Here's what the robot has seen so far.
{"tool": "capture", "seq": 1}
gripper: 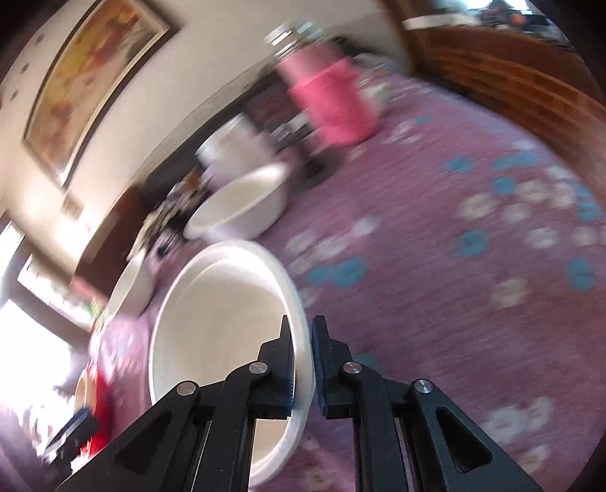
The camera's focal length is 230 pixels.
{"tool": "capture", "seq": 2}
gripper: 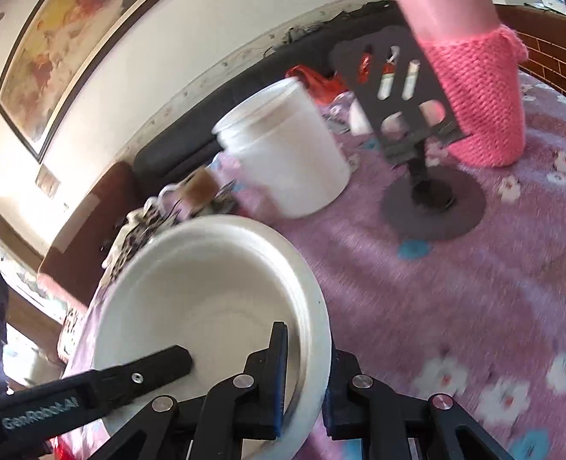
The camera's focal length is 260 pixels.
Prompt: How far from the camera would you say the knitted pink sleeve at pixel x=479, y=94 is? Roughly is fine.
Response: 12 centimeters

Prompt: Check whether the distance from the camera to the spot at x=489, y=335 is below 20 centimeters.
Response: yes

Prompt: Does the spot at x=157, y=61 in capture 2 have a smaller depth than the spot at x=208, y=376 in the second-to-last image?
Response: no

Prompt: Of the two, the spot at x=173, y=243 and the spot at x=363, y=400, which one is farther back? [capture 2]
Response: the spot at x=173, y=243

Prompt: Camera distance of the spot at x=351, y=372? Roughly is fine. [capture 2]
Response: 8 centimeters

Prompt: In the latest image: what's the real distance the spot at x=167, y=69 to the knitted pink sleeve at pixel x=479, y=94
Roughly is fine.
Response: 164 centimeters

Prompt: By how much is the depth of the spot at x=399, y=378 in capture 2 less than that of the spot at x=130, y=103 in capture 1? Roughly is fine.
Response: 96 centimeters

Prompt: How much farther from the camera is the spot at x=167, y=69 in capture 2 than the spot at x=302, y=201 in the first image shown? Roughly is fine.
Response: 99 centimeters

